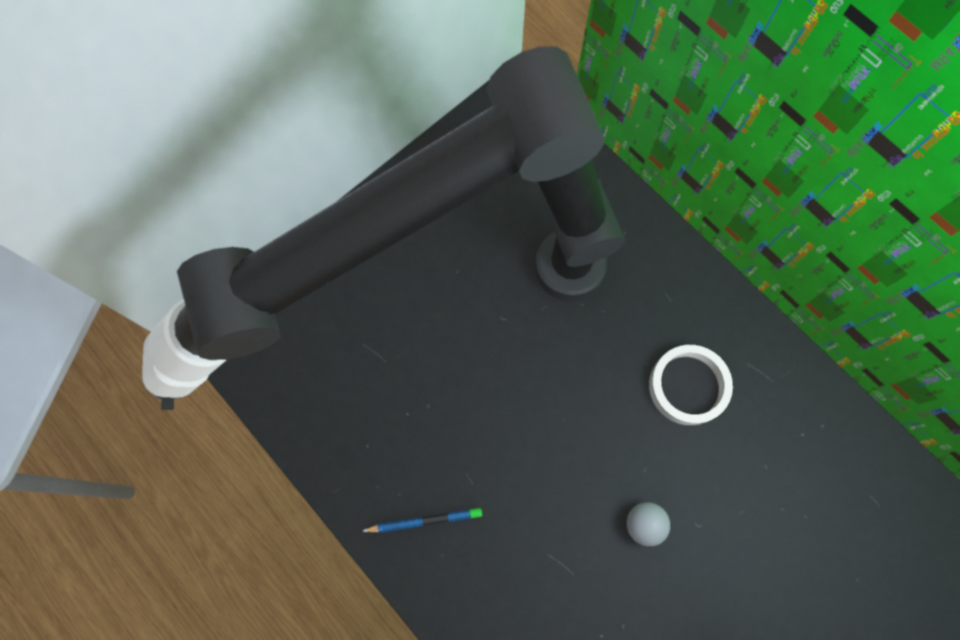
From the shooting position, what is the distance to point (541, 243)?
930mm

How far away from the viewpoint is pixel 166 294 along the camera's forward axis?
0.86 metres

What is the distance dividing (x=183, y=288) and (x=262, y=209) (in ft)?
0.94

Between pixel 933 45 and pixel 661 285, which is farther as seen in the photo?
pixel 661 285

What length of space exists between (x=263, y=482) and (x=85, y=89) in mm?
1163

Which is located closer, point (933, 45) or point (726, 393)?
point (933, 45)

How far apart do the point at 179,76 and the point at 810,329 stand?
3.459ft

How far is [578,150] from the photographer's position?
21.54 inches

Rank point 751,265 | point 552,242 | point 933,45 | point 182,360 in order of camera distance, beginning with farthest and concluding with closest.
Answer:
point 751,265, point 552,242, point 933,45, point 182,360

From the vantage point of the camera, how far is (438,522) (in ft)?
2.84

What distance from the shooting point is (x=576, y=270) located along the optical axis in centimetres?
88.1

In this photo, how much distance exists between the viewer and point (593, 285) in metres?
0.91

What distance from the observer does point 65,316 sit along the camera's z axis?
121.6cm

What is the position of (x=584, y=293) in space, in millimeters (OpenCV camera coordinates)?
(128, -32, 914)

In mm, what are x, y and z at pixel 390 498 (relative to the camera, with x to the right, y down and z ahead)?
(-105, 210, 880)

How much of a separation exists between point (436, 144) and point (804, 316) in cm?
90.8

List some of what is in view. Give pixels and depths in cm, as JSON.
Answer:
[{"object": "ball", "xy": [648, 524], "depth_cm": 82.3}]

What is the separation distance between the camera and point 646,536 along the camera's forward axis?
82.4 cm
